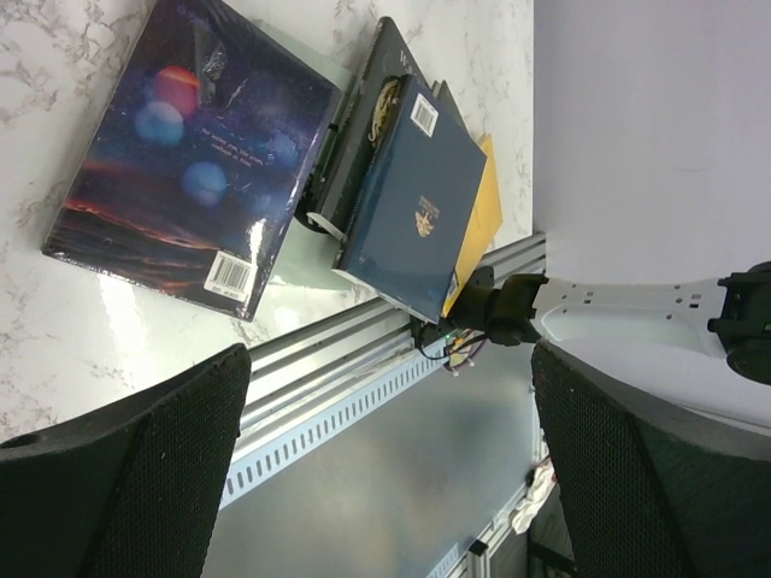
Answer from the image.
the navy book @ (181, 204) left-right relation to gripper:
left
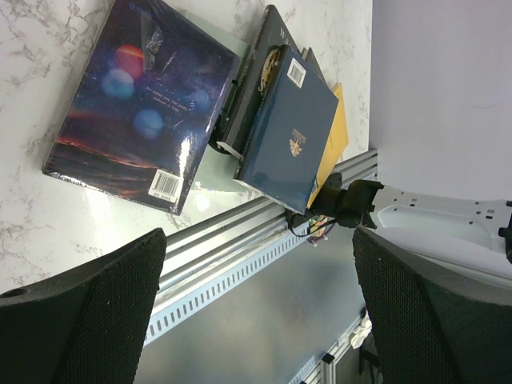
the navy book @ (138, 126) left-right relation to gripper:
left
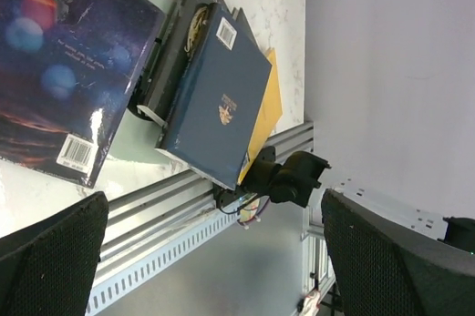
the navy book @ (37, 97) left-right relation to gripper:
left
